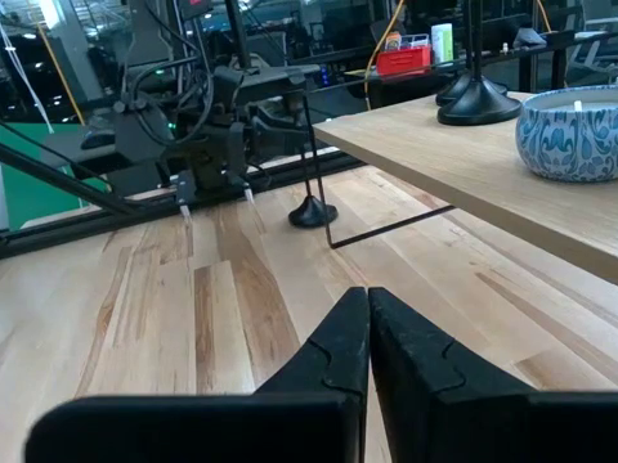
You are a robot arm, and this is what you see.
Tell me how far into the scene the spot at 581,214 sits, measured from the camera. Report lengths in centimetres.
17.2 centimetres.

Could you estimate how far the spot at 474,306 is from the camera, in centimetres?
35.3 centimetres.

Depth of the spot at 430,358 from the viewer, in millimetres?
66 millimetres.

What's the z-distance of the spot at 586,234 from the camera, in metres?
0.157 metres.

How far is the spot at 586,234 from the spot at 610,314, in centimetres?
20.9 centimetres.

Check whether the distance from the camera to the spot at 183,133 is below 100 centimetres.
Yep.

